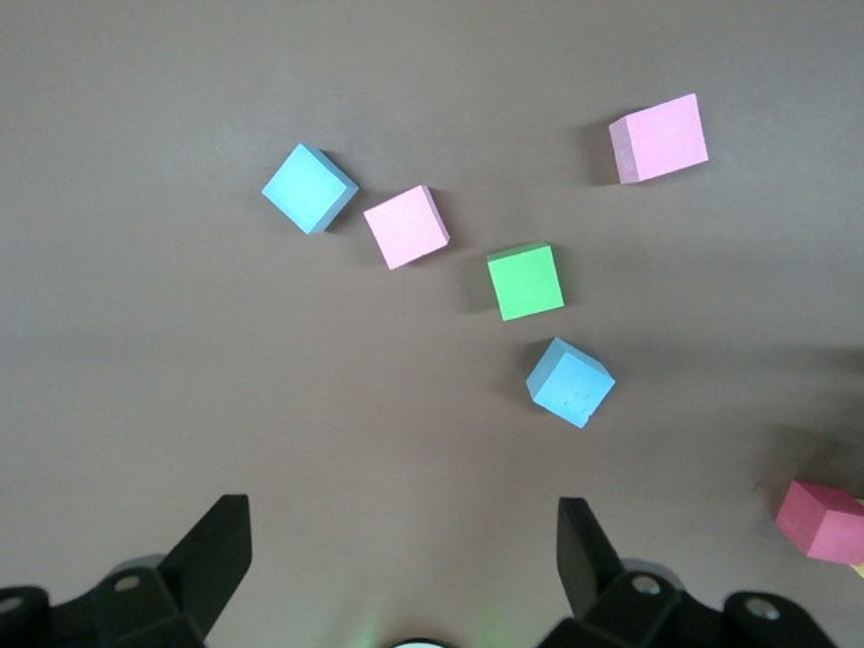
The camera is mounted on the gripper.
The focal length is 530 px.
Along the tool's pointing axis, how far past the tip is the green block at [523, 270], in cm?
approx. 34.2 cm

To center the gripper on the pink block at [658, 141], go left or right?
right

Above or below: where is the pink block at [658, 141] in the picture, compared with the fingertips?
above

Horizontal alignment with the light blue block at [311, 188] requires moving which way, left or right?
left

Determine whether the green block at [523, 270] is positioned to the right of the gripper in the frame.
yes

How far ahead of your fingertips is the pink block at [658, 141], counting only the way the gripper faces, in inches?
approx. 12.6 in

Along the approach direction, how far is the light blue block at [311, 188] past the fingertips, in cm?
approx. 34.3 cm

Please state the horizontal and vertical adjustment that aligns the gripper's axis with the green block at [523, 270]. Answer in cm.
9.2 cm to the right, 8.9 cm up

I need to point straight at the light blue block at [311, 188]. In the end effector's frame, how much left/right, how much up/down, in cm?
10.8 cm to the left, 16.6 cm up

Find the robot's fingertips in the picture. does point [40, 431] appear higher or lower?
higher

